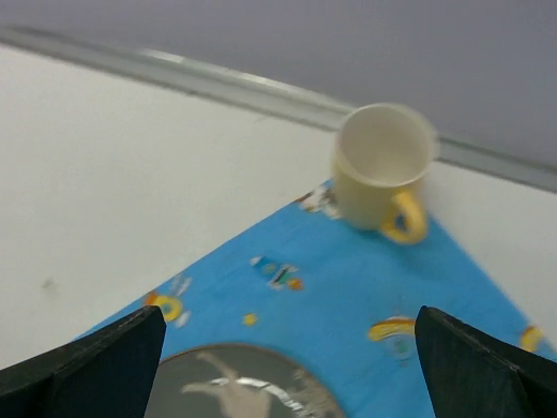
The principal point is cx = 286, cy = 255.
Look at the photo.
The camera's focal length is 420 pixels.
What would the camera-frame (x right, y down, z forward) coordinates of the pale yellow ceramic mug be, in inches, if you shifted the origin to the gripper's fingertips?
=> [3.4, -4.5, 8.2]
